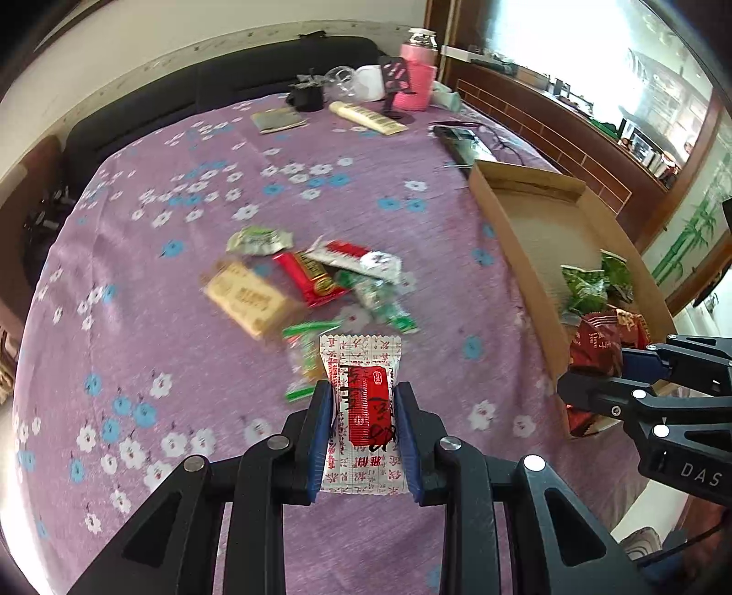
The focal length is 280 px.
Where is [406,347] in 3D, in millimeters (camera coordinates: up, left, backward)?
(-22, -31, -191)

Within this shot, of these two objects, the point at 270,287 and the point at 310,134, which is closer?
the point at 270,287

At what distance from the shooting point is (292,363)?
0.590 ft

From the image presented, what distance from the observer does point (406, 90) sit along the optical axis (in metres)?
0.38

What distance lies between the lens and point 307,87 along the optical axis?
38.5cm

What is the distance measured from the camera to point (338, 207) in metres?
0.27

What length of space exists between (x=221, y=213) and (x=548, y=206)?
0.40 meters

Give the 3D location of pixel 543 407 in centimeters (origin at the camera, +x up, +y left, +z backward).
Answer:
(-6.8, -13.4, -16.8)

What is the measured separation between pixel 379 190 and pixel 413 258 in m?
0.10

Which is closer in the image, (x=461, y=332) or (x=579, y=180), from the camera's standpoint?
(x=461, y=332)

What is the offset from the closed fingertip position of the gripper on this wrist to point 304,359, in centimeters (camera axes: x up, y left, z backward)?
(0.6, 3.7, -4.7)

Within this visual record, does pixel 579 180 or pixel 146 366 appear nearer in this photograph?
pixel 146 366

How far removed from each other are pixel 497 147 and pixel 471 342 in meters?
0.37

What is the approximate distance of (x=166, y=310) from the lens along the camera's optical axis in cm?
19.3

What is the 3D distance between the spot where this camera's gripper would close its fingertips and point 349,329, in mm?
71

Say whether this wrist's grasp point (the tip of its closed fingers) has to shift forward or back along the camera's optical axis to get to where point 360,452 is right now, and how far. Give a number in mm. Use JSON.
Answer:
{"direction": "back", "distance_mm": 28}

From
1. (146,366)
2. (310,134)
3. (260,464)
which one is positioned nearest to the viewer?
(260,464)

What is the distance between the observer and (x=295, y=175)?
0.958ft

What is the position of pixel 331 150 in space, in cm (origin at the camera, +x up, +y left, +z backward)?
(21.9, 4.1, -32.8)

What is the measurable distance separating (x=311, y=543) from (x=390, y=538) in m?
0.04

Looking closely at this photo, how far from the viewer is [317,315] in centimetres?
20.1

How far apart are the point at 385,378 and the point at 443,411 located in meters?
0.07

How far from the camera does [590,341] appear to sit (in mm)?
100

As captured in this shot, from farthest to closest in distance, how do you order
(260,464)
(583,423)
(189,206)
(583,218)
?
(583,218) > (189,206) > (583,423) > (260,464)

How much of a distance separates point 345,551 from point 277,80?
160.0cm

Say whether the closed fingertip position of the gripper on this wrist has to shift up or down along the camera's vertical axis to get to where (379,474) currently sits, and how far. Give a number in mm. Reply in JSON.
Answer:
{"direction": "down", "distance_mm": 30}

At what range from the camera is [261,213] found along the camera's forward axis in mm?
256
